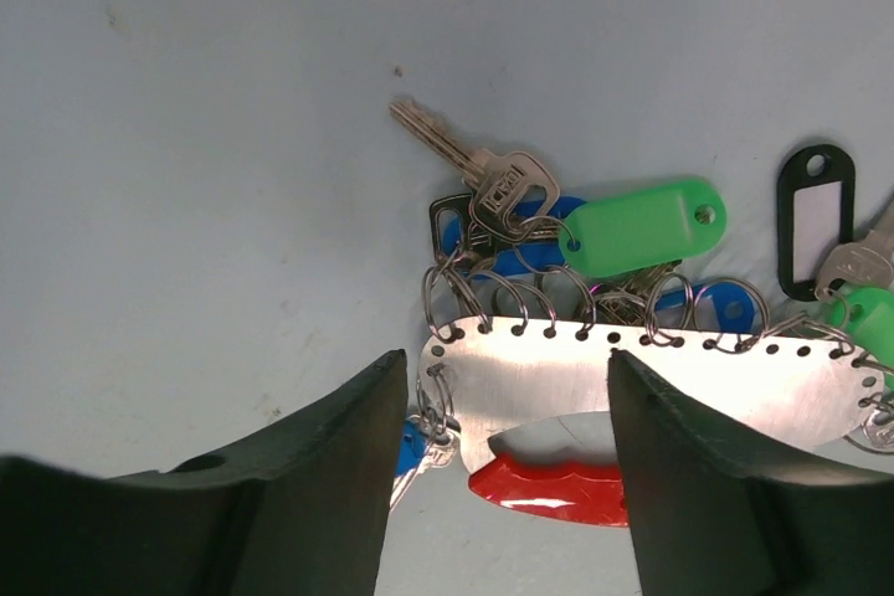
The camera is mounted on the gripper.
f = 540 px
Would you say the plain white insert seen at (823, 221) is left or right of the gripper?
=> right
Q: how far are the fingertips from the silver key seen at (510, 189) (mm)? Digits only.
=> 51
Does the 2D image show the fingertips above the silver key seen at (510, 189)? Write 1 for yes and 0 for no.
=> 0
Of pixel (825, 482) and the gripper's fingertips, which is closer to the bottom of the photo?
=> pixel (825, 482)
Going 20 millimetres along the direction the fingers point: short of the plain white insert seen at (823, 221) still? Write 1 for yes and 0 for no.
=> 1
